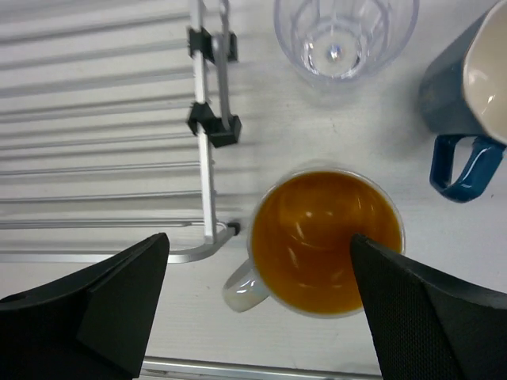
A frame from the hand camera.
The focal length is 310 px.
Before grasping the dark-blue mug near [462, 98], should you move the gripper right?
Yes
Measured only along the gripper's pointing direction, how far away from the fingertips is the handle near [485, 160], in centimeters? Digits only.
3.8
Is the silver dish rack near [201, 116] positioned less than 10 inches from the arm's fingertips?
Yes
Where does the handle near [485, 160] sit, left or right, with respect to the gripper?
right
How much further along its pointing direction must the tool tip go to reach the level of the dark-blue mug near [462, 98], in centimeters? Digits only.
5.9
